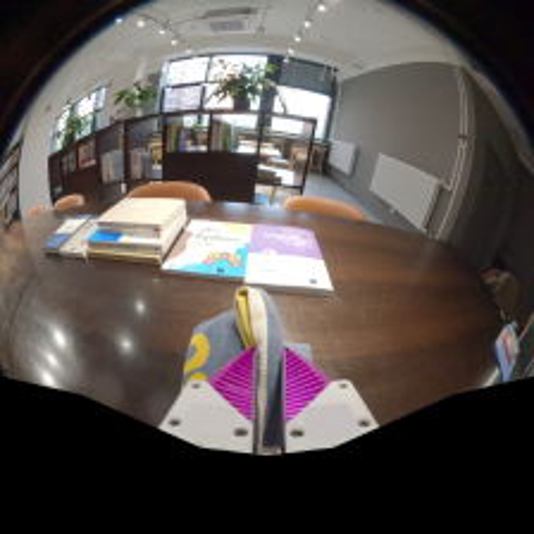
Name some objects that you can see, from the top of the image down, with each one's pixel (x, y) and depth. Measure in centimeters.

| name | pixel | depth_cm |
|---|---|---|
| white radiator | [342, 156] | 416.1 |
| dark wooden bookshelf | [232, 175] | 141.8 |
| orange chair | [175, 189] | 79.8 |
| white radiator | [411, 191] | 206.9 |
| orange chair | [308, 203] | 84.3 |
| thick cream book | [129, 213] | 45.0 |
| purple and white book | [289, 258] | 49.8 |

